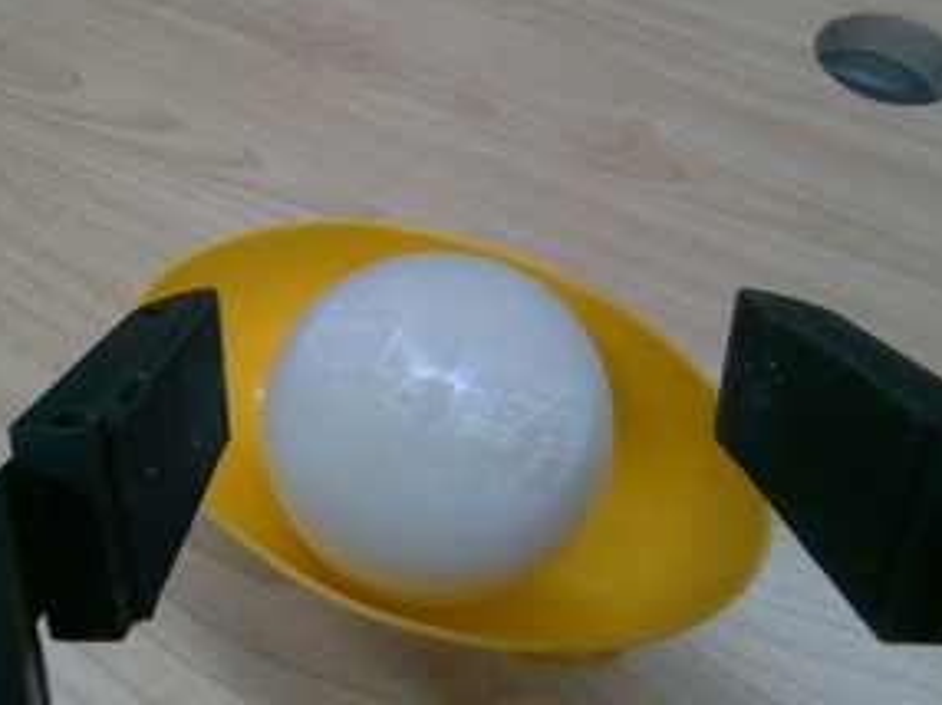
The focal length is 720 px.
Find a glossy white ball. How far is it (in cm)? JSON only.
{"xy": [443, 403], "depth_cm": 12.4}
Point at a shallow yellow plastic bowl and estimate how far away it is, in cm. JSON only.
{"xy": [653, 564], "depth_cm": 13.5}
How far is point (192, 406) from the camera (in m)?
0.085
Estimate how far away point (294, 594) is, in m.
0.171
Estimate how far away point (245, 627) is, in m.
0.167
